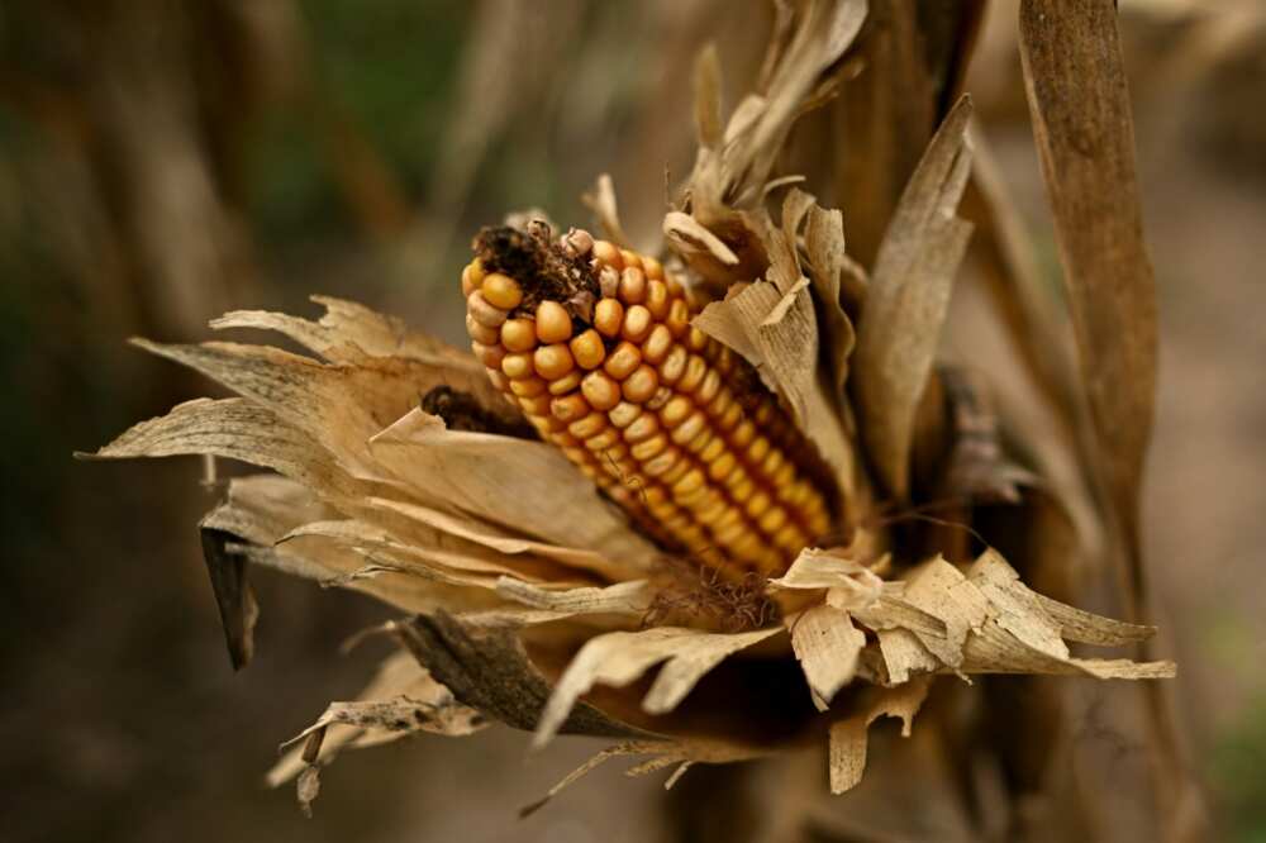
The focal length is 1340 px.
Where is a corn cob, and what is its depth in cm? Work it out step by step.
Pixel: (645, 398)
Opposite edges: (477, 238), (802, 547)
Span in the image = √((802 - 477)² + (547 - 238)²) = 448 px
Physical span ≈ 11.5 cm
Depth = focal length · physical span / span in the image = 1340 · 11.5 / 448 = 34.4 cm
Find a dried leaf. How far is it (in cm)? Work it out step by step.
Pixel: (910, 299)
Opposite edges: (876, 470), (964, 98)
Span in the image = √((964 - 876)² + (470 - 98)²) = 382 px
Physical span ≈ 10.6 cm
Depth = focal length · physical span / span in the image = 1340 · 10.6 / 382 = 37.2 cm
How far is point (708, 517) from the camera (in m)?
0.371
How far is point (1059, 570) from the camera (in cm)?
43.3
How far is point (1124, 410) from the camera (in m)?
0.401
